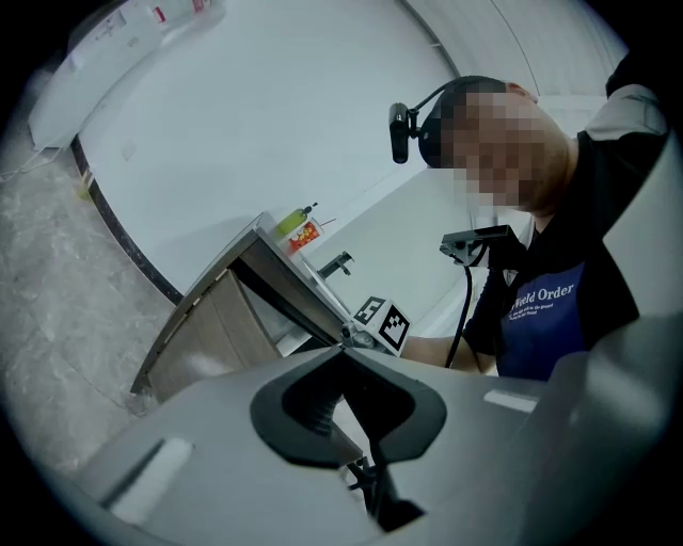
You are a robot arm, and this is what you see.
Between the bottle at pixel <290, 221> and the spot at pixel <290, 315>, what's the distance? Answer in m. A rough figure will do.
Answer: 0.43
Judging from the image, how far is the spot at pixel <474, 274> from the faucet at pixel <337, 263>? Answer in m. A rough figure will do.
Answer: 2.16
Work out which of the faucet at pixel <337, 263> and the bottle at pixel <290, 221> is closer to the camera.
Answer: bottle
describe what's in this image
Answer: A fisheye view past a black gripper shows a person with a blurred face, a head-mounted camera and a blue apron beside a counter with a faucet, a green bottle and a cube with black-and-white markers.
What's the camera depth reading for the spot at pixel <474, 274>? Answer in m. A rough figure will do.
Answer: 1.86
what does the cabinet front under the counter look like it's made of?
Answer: Wood or wood-look panel
